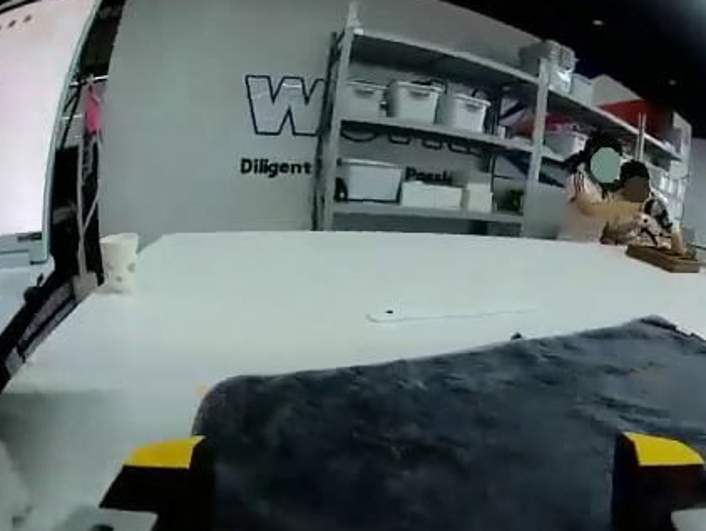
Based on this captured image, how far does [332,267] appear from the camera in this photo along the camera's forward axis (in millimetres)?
684

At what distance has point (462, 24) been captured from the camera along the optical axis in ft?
8.337

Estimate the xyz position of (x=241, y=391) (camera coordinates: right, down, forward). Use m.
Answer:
(-0.099, 0.105, 0.282)

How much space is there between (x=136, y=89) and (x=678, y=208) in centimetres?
588.6

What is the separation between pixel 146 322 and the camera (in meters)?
0.403

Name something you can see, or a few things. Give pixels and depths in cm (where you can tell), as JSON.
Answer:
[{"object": "person", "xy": [613, 196]}, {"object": "paper cup", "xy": [119, 257], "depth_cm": 47.5}, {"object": "white table", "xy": [303, 304], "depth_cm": 49.7}, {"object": "dark grey towel", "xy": [487, 438], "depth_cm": 23.3}]

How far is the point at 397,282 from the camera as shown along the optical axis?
0.607m

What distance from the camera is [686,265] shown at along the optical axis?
93.0cm

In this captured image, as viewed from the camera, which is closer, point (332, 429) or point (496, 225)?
point (332, 429)

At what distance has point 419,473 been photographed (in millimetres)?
203

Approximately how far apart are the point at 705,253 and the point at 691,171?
3.869 meters

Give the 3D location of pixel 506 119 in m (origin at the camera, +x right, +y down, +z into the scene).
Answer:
(1.375, -1.391, 2.884)

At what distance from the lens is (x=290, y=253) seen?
762mm

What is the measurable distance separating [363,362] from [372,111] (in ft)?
6.996

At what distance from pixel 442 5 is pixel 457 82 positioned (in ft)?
2.531

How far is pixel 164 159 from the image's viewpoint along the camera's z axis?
2.238m

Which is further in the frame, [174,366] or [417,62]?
[417,62]

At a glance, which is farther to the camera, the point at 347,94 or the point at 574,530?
the point at 347,94
